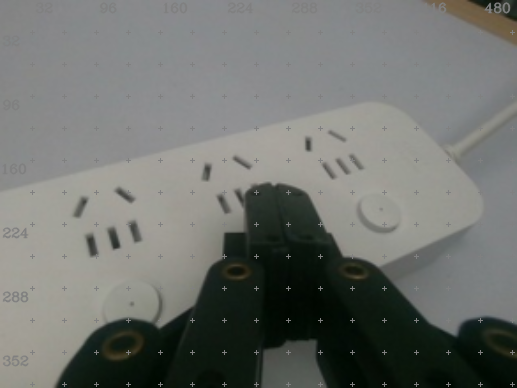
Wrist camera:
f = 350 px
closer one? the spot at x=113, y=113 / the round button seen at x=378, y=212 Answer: The round button seen at x=378, y=212
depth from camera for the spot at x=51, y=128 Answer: 6.3 inches
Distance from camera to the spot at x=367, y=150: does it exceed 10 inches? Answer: Nope
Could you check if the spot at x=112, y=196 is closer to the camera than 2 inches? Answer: Nope
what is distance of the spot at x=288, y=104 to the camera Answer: 7.7 inches
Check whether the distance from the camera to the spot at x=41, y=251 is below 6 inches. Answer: Yep
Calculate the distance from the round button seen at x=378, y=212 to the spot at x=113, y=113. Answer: 5.2 inches
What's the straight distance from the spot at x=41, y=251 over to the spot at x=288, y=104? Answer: 5.7 inches
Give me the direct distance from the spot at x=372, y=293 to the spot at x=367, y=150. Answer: 3.1 inches
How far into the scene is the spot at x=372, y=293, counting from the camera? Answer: 2.6 inches
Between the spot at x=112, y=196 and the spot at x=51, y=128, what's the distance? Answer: 3.2 inches
